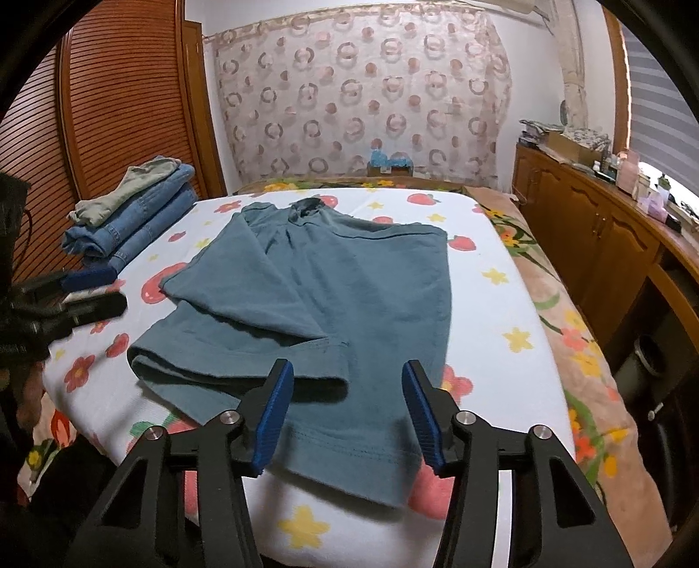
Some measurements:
est. distance the spot at column 152, row 282 to the bed at column 502, row 306	40.2 cm
the spot at column 152, row 282 vs the spot at column 394, row 297 farther	the spot at column 152, row 282
the spot at column 178, row 289 or the bed at column 502, row 306 in front	the bed at column 502, row 306
depth of the spot at column 295, row 314	20.6 cm
